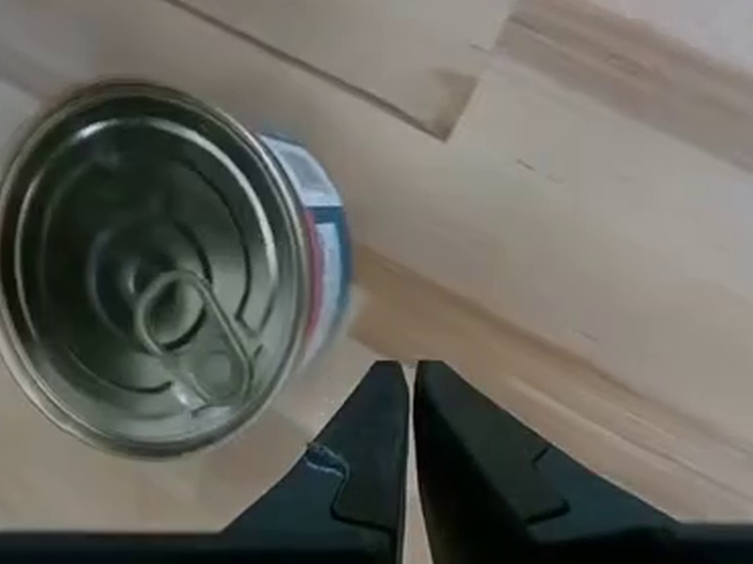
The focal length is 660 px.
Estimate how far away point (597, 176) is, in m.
0.156
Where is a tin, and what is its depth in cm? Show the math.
Pixel: (161, 269)
Edges: (83, 438), (232, 119)
Span in pixels = sqrt((232 - 83)^2 + (438 - 119)^2) = 352 px
Physical span ≈ 7.5 cm
Distance from the camera = focal length * physical span / span in pixels = 660 * 7.5 / 352 = 14.1 cm
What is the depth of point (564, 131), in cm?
15.7
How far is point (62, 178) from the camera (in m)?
0.137
